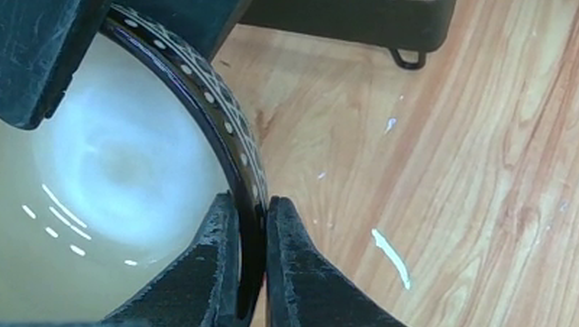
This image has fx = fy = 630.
distance from camera to point (413, 245)?
The camera is 0.321 m from point (413, 245).

What distance is there between point (326, 62) and point (91, 0)?
I get 0.253 m.

Judge whether point (58, 64) lies more than 0.18 m away from the camera. True or false?
false

